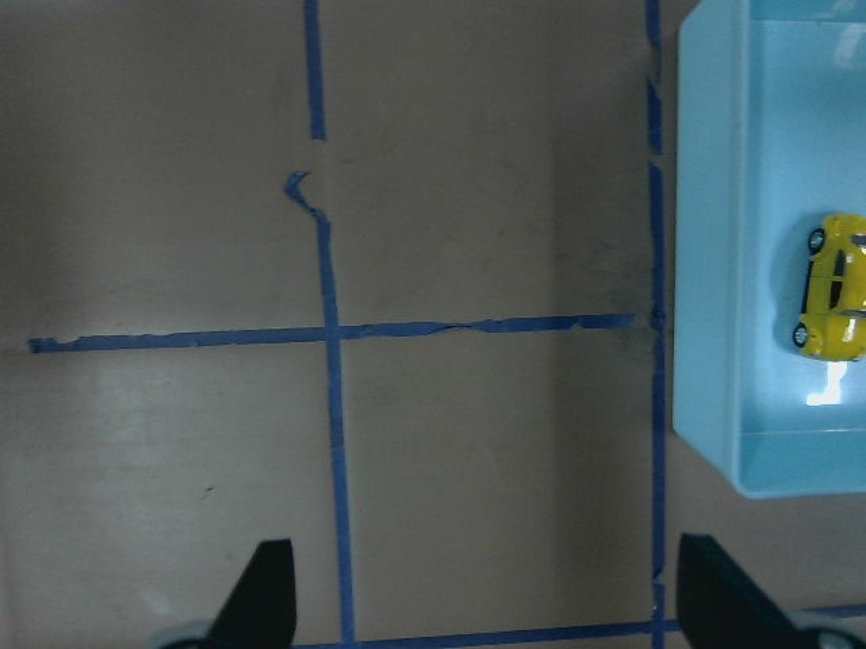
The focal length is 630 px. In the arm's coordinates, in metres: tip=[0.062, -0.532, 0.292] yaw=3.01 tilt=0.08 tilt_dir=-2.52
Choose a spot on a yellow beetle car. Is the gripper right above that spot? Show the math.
Yellow beetle car: at (831, 330)
Where the gripper would land: (430, 389)
Gap right in the image ≈ 0.282 m
Gap up in the image ≈ 0.038 m
Image right, in the arm's axes = (cos(yaw), sin(yaw)) = (cos(3.01), sin(3.01)) = (-0.991, 0.131)
Image up, in the arm's axes = (-sin(yaw), cos(yaw)) = (-0.131, -0.991)
Move = gap right · image right + gap up · image up = 0.282 · (-0.991, 0.131) + 0.038 · (-0.131, -0.991) = (-0.284, -0.001) m
Target = tip + move = (0.062, -0.532) + (-0.284, -0.001) = (-0.222, -0.533) m
Length of the move = √((-0.284)² + (-0.001)²) = 0.284 m
Lined up (within 0.02 m)? 0.284 ≥ 0.02, so no
